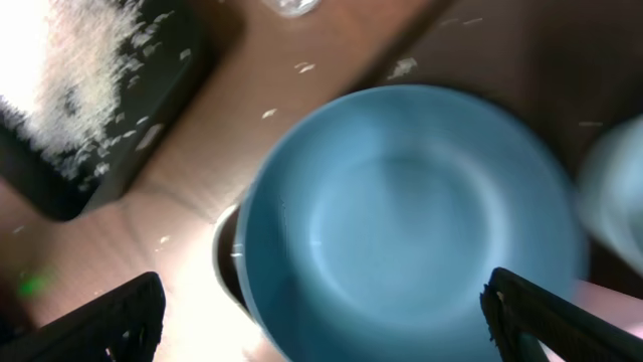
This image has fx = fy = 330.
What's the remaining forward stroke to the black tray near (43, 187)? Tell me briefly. Still 16.3 cm.
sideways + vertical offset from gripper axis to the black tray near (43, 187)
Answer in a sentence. Move the gripper 22.5 cm to the left and 4.4 cm down.
